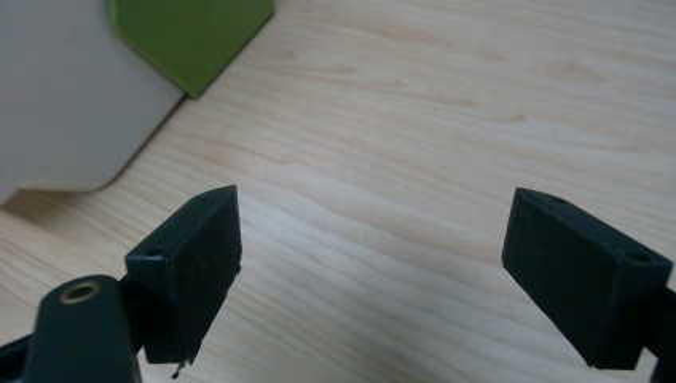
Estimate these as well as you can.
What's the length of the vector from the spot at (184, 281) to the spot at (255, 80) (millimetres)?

The distance from the spot at (184, 281) to the spot at (255, 80) is 204 mm.

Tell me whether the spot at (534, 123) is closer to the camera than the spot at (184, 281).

no

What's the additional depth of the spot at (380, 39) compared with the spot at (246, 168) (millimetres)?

Seen from the camera, the spot at (380, 39) lies further off than the spot at (246, 168) by about 74 mm.

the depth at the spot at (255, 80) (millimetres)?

Relative to the camera, the spot at (255, 80) sits at a depth of 245 mm.

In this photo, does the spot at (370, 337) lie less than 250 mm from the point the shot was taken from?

yes

